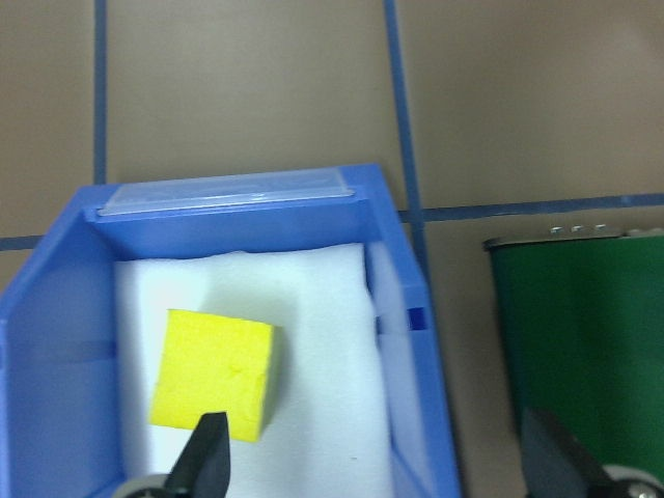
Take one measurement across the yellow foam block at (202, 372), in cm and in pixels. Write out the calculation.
Actual size ≈ 5.8 cm
Edges: (161, 365), (267, 384)
Size in the image = √((267 - 161)² + (384 - 365)²) = 108 px
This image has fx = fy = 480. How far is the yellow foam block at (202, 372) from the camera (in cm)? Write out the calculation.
Distance = focal length · actual size / size in the image = 480 · 5.8 / 108 = 25.8 cm
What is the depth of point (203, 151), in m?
0.373
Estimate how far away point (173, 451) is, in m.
0.303
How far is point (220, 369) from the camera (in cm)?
25.6
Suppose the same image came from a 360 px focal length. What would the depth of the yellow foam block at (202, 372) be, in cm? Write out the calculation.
Distance = focal length · actual size / size in the image = 360 · 5.8 / 108 = 19.3 cm
